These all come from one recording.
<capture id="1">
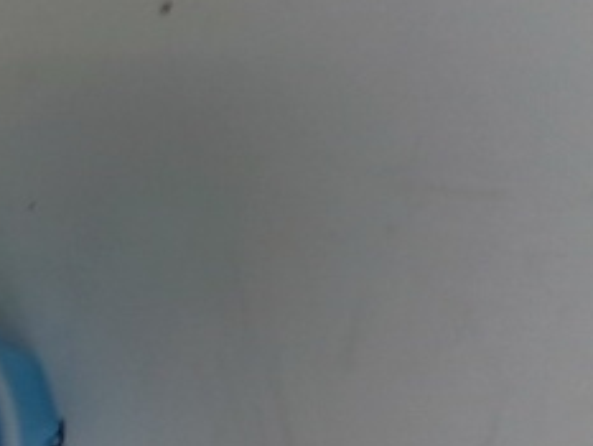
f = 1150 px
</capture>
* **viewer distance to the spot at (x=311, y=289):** 30.0 cm
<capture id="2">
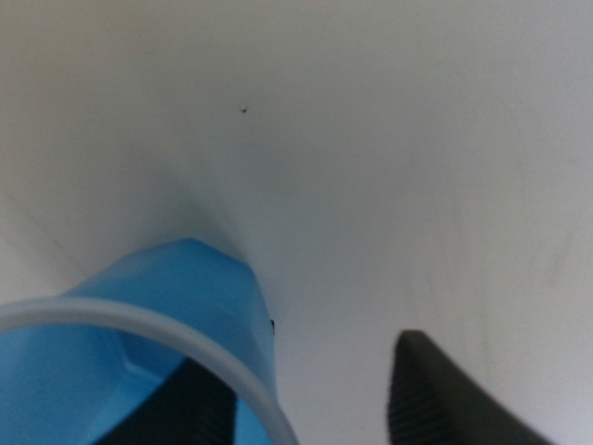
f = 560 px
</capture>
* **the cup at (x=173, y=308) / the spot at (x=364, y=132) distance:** 6.4 cm
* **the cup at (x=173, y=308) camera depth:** 12.8 cm
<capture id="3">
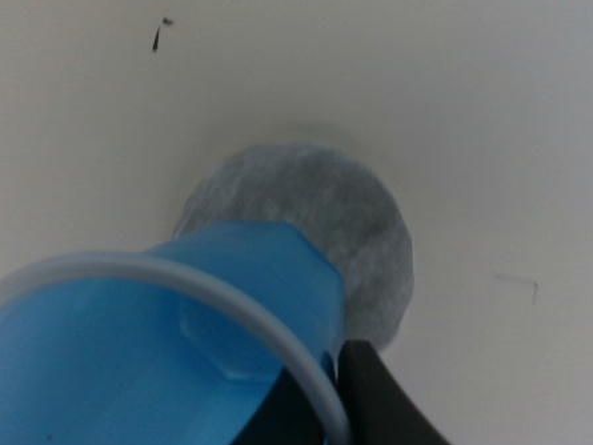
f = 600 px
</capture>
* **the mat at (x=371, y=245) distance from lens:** 20.8 cm
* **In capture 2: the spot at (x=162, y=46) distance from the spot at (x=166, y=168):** 3.0 cm
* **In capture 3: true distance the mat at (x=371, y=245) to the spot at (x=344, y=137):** 3.9 cm
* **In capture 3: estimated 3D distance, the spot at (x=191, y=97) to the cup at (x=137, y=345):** 9.2 cm
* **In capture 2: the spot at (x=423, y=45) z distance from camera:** 13.8 cm
